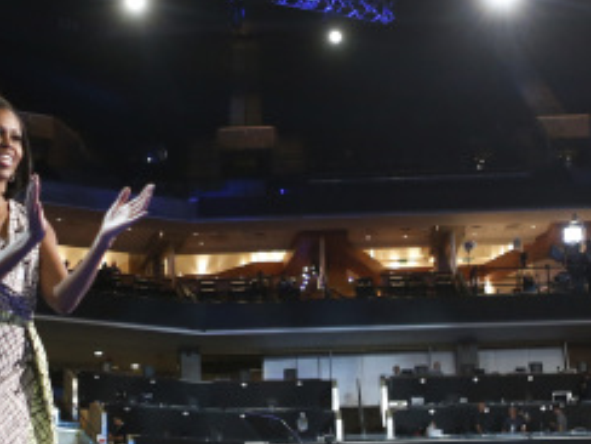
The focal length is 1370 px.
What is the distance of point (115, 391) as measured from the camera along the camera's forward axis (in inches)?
1156

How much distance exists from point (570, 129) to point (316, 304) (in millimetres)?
9314

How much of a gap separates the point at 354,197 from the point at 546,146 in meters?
5.64

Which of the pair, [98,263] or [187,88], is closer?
[98,263]

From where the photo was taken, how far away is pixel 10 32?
3827cm

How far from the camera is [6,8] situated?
37504 millimetres

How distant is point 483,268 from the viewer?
3945cm

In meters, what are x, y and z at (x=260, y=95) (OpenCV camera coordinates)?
(-1.03, -3.65, 39.86)

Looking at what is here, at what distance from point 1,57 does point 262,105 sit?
25.0ft

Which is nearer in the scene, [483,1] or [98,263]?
[98,263]

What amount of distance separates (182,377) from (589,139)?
42.9ft

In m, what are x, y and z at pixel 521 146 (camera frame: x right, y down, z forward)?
(6.23, -2.06, 38.48)

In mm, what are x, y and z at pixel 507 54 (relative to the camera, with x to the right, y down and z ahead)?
(6045, -4779, 39968)

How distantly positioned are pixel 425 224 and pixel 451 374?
5.93m

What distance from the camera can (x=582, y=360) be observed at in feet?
120

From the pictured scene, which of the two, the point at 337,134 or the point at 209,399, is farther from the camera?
the point at 337,134

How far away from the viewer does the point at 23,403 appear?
353 cm

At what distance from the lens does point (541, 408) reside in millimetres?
30555

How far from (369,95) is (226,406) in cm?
1304

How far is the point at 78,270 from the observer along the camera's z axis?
3.70 metres

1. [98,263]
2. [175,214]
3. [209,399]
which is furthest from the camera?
[175,214]

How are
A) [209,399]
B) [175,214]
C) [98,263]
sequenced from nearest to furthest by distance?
[98,263], [209,399], [175,214]

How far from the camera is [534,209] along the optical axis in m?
36.6
